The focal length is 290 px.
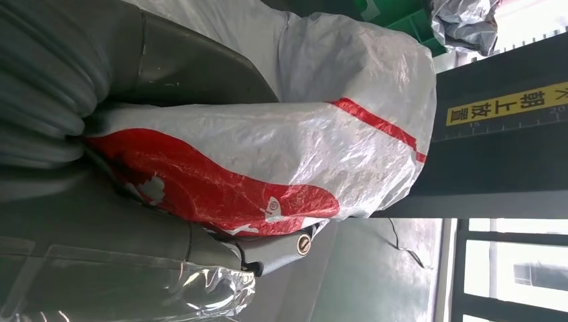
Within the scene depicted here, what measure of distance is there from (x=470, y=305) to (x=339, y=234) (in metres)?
2.577

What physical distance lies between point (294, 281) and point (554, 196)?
0.646ft

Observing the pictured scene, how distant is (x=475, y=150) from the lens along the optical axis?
21.3 centimetres

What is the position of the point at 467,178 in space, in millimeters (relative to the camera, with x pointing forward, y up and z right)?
(205, -10, 133)

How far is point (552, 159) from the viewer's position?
0.177 m

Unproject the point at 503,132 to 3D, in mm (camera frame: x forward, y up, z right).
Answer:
(207, 23, 160)

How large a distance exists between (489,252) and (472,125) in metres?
2.807

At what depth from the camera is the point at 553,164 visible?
0.574ft

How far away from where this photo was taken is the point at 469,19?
0.361 m

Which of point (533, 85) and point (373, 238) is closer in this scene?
point (533, 85)

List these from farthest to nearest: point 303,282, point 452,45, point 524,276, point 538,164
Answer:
point 524,276 → point 452,45 → point 303,282 → point 538,164

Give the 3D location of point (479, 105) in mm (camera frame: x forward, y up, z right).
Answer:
(235, 48, 162)

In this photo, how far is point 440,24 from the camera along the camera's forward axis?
0.377 metres

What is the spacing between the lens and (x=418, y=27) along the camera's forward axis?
1.330 ft

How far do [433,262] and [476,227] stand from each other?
8.158ft

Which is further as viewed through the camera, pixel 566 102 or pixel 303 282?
pixel 303 282

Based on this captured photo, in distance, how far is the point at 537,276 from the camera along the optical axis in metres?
2.152

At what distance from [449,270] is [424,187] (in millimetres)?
2636

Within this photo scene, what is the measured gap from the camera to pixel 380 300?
0.419 metres

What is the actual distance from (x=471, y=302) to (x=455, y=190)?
106.12 inches

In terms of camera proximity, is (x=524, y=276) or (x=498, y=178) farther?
(x=524, y=276)

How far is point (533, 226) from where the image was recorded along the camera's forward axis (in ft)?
7.652

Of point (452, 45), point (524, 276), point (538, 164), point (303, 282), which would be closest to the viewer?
point (538, 164)
